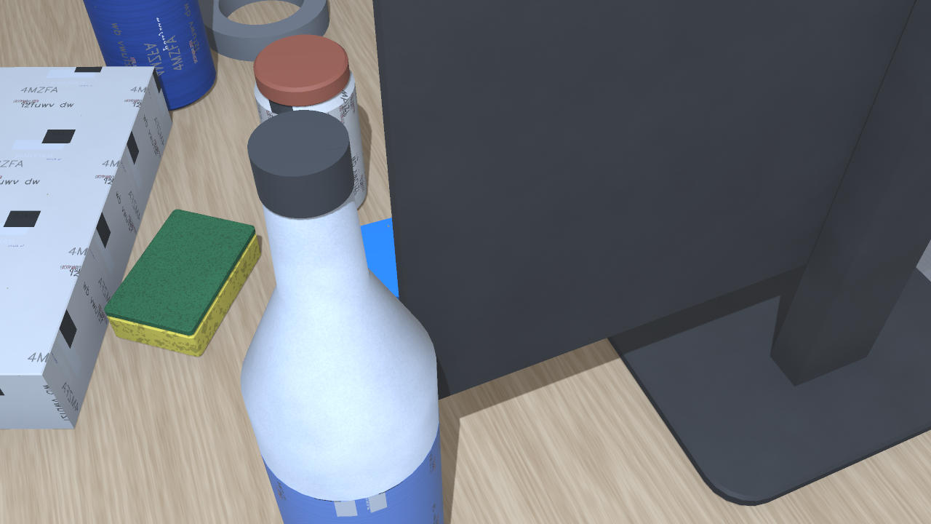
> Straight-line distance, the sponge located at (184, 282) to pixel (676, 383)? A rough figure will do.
0.32 m
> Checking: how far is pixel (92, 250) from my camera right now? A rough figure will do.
0.58 m
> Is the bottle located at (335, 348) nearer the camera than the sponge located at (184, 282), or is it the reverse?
the bottle
